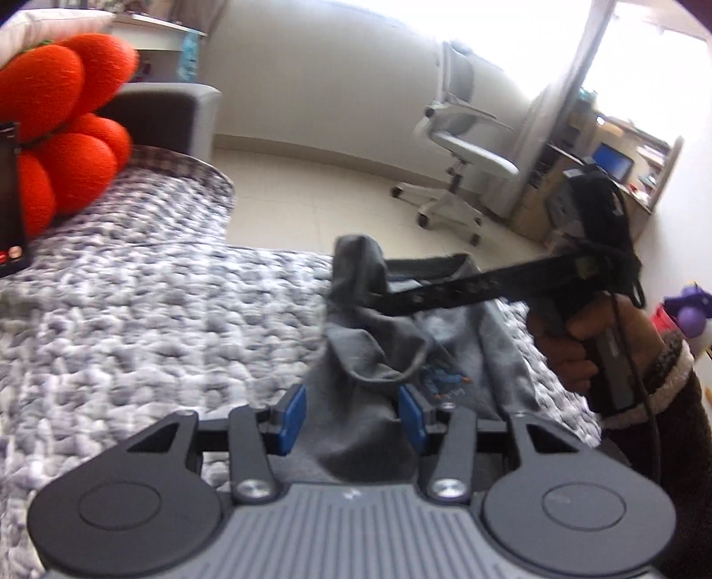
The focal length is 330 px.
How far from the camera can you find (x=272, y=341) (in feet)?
0.81

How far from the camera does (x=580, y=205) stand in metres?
0.17

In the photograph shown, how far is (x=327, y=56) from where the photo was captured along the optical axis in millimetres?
1517

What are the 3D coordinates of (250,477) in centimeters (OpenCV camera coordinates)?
(-2.1, 3.5, 6.3)

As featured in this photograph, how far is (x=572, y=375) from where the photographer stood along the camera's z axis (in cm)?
21.2

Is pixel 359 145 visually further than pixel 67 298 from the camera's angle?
Yes

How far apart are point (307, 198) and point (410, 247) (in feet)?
1.75

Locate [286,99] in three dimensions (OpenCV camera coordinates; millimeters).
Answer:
(-384, -1273, 1653)

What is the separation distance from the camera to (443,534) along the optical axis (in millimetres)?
46

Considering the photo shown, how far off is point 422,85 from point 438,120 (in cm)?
60.5

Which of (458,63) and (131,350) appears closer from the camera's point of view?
(131,350)

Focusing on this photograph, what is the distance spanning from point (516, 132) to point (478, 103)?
0.37 meters

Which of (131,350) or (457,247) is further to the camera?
(457,247)

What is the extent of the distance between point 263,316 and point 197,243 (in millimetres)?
123

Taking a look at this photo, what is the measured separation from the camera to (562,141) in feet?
6.12

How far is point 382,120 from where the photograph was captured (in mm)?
1843

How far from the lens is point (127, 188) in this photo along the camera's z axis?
38.2 centimetres

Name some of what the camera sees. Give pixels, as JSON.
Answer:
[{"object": "orange cushion", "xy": [80, 172]}, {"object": "grey sweatshirt", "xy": [365, 419]}]
